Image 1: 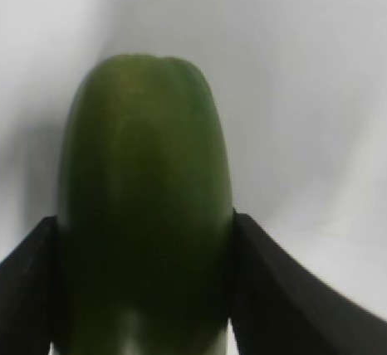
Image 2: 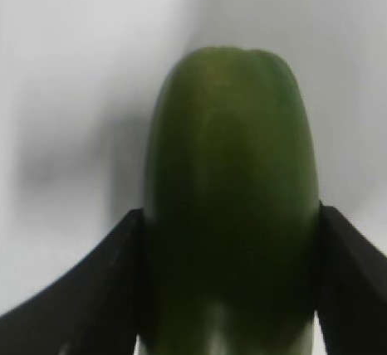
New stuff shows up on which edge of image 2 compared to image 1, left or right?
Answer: left
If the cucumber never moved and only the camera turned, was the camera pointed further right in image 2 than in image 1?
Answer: no
